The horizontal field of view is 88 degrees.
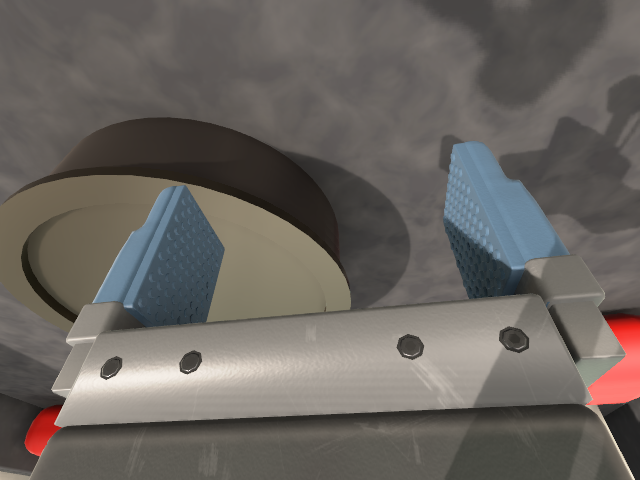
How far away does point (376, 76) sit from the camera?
281mm

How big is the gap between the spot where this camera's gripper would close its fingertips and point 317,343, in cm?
7.4

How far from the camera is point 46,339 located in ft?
2.179

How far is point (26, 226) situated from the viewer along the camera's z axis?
27.6 centimetres

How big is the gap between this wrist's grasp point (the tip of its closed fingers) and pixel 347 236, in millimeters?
303

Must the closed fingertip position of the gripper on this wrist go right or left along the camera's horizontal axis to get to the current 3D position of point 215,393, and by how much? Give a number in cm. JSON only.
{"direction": "left", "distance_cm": 2.0}

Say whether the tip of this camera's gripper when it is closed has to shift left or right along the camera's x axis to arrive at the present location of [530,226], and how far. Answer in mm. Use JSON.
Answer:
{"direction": "right", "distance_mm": 51}

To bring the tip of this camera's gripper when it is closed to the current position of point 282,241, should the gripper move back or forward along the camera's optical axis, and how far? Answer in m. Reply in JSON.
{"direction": "forward", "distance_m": 0.157}

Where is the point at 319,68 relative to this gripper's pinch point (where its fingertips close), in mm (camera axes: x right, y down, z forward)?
(-1, -128, 146)

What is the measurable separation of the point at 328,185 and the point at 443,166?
123 millimetres

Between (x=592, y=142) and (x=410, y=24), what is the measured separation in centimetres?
22.3

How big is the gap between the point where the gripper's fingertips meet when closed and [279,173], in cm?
19.6

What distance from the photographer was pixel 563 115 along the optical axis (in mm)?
306

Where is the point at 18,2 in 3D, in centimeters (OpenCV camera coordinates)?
(-22.1, -17.4, 24.3)

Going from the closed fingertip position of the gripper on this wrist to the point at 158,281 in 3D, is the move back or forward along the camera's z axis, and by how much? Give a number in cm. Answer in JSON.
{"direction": "back", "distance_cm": 3.0}

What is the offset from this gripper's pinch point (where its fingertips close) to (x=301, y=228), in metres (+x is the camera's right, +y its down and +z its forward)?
(-0.016, 0.004, 0.149)

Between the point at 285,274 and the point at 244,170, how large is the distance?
11.3 cm

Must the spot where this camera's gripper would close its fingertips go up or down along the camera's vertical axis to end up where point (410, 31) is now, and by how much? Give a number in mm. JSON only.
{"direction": "up", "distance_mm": 146}

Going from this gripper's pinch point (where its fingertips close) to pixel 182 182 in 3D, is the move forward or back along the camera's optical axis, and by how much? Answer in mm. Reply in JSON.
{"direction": "forward", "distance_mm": 110}

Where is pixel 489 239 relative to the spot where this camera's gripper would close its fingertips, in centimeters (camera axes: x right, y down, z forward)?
(4.4, 1.4, -4.3)
